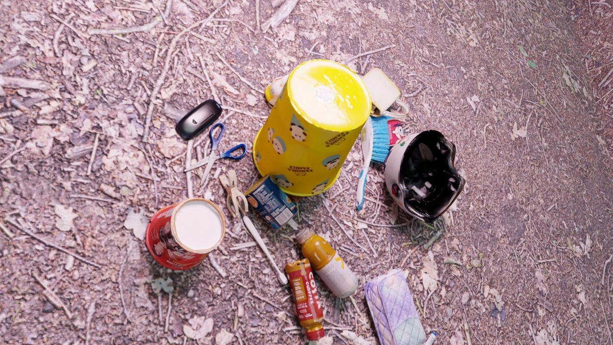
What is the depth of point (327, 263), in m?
1.015
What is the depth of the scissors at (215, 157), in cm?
100.9
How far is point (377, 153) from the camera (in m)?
1.242
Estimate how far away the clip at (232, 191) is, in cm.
98.3
